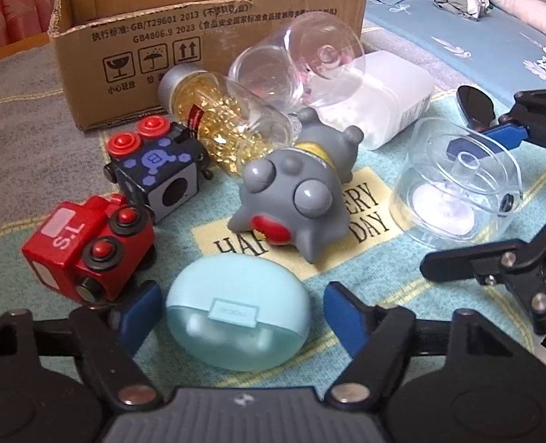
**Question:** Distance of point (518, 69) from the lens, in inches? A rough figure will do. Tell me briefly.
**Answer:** Point (518, 69) sits 27 in from the camera.

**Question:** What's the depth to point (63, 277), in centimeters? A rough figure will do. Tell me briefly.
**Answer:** The camera sees point (63, 277) at a depth of 13 cm.

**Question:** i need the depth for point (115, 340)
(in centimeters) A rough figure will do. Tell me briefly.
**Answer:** Point (115, 340) is at a depth of 8 cm.

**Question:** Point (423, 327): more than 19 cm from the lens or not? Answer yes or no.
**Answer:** No.

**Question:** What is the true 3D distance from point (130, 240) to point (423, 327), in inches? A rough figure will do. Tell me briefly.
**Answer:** As the crow flies, point (130, 240) to point (423, 327) is 5 in.

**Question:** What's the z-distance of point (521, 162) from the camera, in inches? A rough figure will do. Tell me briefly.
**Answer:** Point (521, 162) sits 10 in from the camera.

